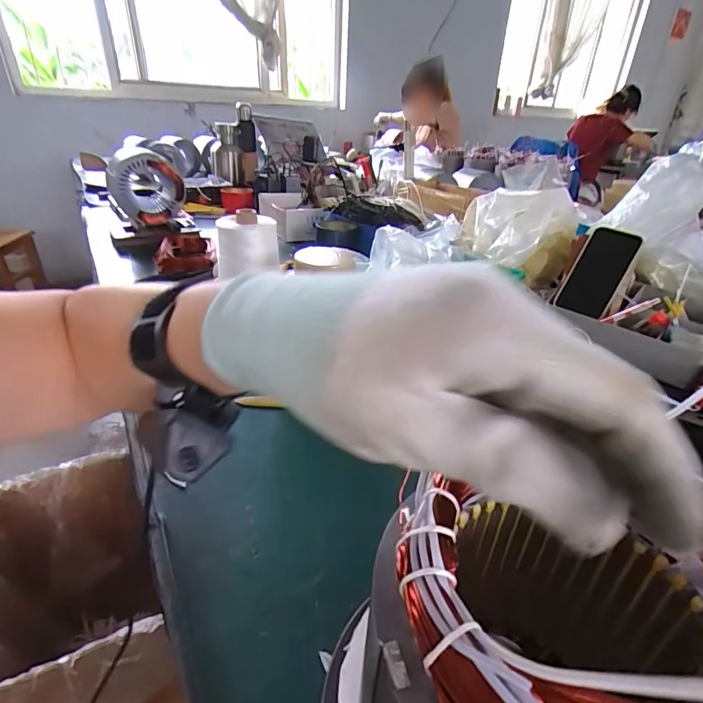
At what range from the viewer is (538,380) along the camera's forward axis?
0.114 metres

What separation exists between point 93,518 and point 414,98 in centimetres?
222.2

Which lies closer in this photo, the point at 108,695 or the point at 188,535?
the point at 188,535

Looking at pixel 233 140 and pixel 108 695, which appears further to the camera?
pixel 233 140

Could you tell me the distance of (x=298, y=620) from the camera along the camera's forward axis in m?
0.304

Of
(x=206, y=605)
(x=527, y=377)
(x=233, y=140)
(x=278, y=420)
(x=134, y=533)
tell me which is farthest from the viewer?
(x=233, y=140)

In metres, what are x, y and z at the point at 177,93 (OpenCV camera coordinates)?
(-0.950, -1.409, 2.337)

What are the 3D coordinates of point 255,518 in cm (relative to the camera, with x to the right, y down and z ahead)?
(-8.5, 14.8, 37.9)

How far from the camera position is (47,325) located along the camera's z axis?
26.5cm

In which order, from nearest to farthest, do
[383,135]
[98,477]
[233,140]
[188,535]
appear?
1. [188,535]
2. [98,477]
3. [233,140]
4. [383,135]

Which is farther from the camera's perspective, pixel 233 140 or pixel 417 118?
pixel 417 118

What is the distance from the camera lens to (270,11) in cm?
203.0

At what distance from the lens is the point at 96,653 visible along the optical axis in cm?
55.4

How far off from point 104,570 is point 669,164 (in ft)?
4.292

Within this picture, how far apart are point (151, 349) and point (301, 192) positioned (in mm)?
1188

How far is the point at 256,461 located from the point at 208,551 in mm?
110

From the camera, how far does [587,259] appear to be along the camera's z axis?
0.695m

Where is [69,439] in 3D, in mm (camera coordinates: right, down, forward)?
(-1033, 323, 1565)

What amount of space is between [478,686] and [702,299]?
2.307 feet

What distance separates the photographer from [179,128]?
2.348 metres

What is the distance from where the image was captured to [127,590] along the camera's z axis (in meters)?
0.952

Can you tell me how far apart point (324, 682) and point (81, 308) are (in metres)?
0.282

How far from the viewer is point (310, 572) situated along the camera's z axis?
1.100 feet
